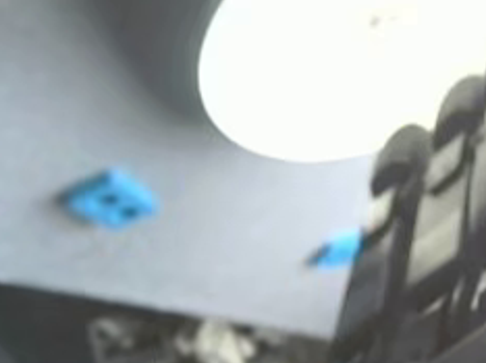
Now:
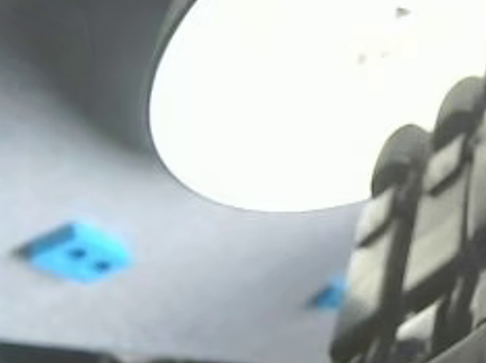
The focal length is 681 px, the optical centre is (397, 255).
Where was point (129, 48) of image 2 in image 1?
[178, 9]
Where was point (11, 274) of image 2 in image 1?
[46, 219]
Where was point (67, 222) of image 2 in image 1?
[104, 169]
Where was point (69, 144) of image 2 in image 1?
[116, 96]
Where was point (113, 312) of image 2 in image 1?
[131, 261]
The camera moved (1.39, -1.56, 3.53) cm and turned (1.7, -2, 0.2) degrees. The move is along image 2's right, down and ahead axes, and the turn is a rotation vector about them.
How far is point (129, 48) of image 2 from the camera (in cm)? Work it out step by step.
Match in image 1: (178, 9)
Lens distortion: small
Corrected for the turn = (178, 9) rotated by (-1.7, 2, -0.2) degrees = (205, 35)
Shift in x = 205 − 129 = 76 px
Pixels from centre = 205 − 397 = -192 px
Depth = (focal length × move right − pixels from centre × move ahead) / shift = (681 × 1.39 − (-192) × 3.53) / 76 = (946.59 − (-677.76)) / 76 = 1624.35 / 76 = 21.4 cm
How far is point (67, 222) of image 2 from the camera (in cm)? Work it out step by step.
Match in image 1: (104, 169)
Lens distortion: small
Corrected for the turn = (104, 169) rotated by (-1.7, 2, -0.2) degrees = (132, 191)
Shift in x = 132 − 67 = 65 px
Pixels from centre = 132 − 397 = -265 px
Depth = (focal length × move right − pixels from centre × move ahead) / shift = (681 × 1.39 − (-265) × 3.53) / 65 = (946.59 − (-935.45)) / 65 = 1882.04 / 65 = 29.0 cm
